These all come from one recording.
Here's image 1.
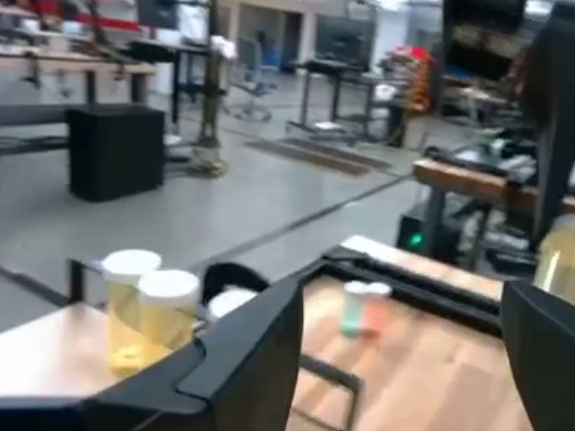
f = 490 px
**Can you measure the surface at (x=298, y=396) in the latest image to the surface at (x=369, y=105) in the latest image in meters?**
5.23 m

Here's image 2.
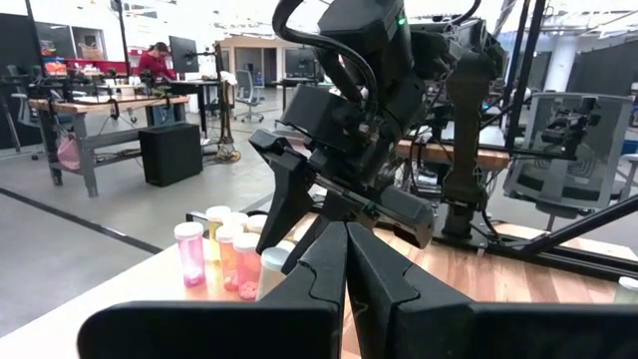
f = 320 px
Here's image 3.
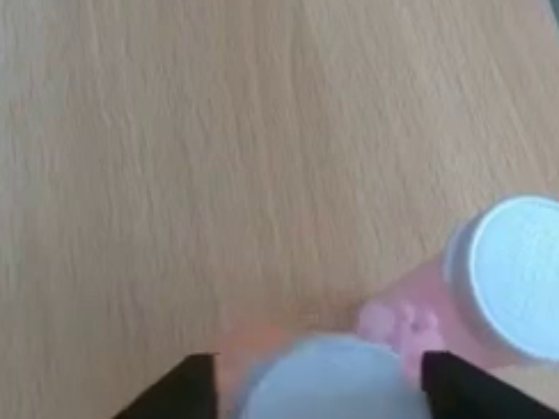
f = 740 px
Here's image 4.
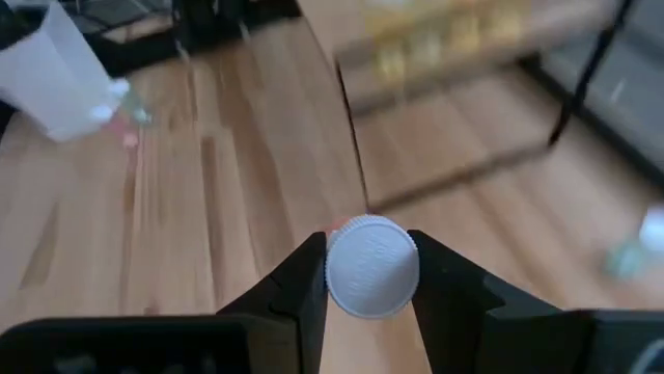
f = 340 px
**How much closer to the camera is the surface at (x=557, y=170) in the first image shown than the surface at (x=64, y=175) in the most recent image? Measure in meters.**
0.27 m

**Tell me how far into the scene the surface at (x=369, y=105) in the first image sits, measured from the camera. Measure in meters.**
5.43 m

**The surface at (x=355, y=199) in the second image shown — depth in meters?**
0.27 m

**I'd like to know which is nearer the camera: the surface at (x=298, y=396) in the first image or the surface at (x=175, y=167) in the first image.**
the surface at (x=298, y=396) in the first image

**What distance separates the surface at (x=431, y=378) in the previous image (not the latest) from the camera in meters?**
0.10 m

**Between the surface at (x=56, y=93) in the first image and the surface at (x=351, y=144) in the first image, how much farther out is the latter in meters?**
1.54 m

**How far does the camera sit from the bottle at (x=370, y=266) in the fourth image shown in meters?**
0.09 m

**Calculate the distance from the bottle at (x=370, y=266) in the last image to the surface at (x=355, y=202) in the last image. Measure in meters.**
0.25 m

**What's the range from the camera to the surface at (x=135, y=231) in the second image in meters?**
2.39 m

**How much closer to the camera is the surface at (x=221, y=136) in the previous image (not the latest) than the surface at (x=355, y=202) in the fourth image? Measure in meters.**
0.17 m

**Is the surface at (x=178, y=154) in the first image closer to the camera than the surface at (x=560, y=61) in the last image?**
no

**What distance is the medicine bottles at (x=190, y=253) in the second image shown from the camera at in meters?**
0.32 m

